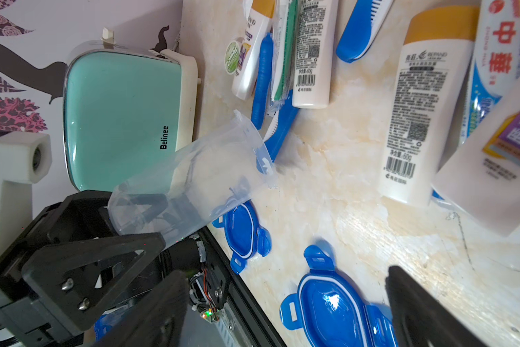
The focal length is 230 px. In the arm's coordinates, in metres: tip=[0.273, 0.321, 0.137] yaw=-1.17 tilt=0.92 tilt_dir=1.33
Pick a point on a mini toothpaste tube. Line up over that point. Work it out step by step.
Mini toothpaste tube: at (505, 8)
Where the gripper would land: (403, 226)
Gap right in the image ≈ 0.063 m
Gap up in the image ≈ 0.121 m
Image right, in the arm's axes = (cos(yaw), sin(yaw)) = (cos(-1.17), sin(-1.17)) = (0.390, -0.921)
Image up, in the arm's axes = (-sin(yaw), cos(yaw)) = (0.921, 0.390)
Move = gap right × image right + gap up × image up = 0.063 × (0.390, -0.921) + 0.121 × (0.921, 0.390) = (0.136, -0.011) m
Goal = tip + move = (0.273, 0.321) + (0.136, -0.011) = (0.409, 0.310) m
Distance to move = √(0.136² + (-0.011)²) = 0.136 m
Lined up before moving (within 0.02 m)? 0.136 ≥ 0.02, so no
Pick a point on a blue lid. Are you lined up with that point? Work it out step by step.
Blue lid: at (347, 328)
Where the gripper would land: (403, 226)
Gap right in the image ≈ -0.053 m
Gap up in the image ≈ -0.101 m
Image right, in the arm's axes = (cos(yaw), sin(yaw)) = (cos(-1.17), sin(-1.17)) = (0.390, -0.921)
Image up, in the arm's axes = (-sin(yaw), cos(yaw)) = (0.921, 0.390)
Move = gap right × image right + gap up × image up = -0.053 × (0.390, -0.921) + (-0.101) × (0.921, 0.390) = (-0.114, 0.009) m
Goal = tip + move = (0.273, 0.321) + (-0.114, 0.009) = (0.159, 0.330) m
Distance to move = √((-0.114)² + 0.009²) = 0.114 m
Lined up (within 0.02 m)? 0.114 ≥ 0.02, so no
